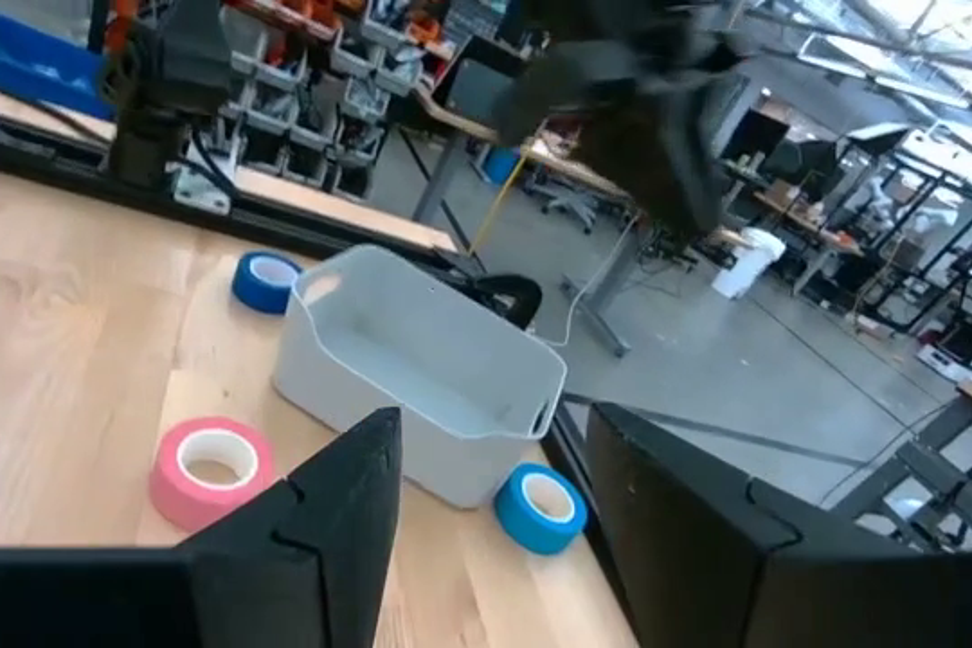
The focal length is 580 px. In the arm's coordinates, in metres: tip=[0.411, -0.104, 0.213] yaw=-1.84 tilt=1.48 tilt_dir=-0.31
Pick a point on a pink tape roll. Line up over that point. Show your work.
Pink tape roll: at (191, 501)
Where the gripper would land: below the picture
Error right in the picture ≈ -0.065 m
Error up in the picture ≈ 0.133 m
Picture right, in the arm's axes = (cos(yaw), sin(yaw)) = (cos(-1.84), sin(-1.84)) = (-0.266, -0.964)
Picture up, in the arm's axes = (-sin(yaw), cos(yaw)) = (0.964, -0.266)
Move = error right × picture right + error up × picture up = -0.065 × (-0.266, -0.964) + 0.133 × (0.964, -0.266) = (0.146, 0.027) m
Goal = tip + move = (0.411, -0.104) + (0.146, 0.027) = (0.557, -0.077) m
Length of the move = √(0.146² + 0.027²) = 0.148 m
Lined up before moving (within 0.02 m)? 0.148 ≥ 0.02, so no
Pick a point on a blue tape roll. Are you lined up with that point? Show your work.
Blue tape roll: at (539, 506)
Where the gripper would land: below the picture
Error right in the picture ≈ 0.146 m
Error up in the picture ≈ 0.214 m
Picture right, in the arm's axes = (cos(yaw), sin(yaw)) = (cos(-1.84), sin(-1.84)) = (-0.266, -0.964)
Picture up, in the arm's axes = (-sin(yaw), cos(yaw)) = (0.964, -0.266)
Move = error right × picture right + error up × picture up = 0.146 × (-0.266, -0.964) + 0.214 × (0.964, -0.266) = (0.167, -0.198) m
Goal = tip + move = (0.411, -0.104) + (0.167, -0.198) = (0.578, -0.302) m
Length of the move = √(0.167² + (-0.198)²) = 0.259 m
Lined up (within 0.02 m)? 0.259 ≥ 0.02, so no
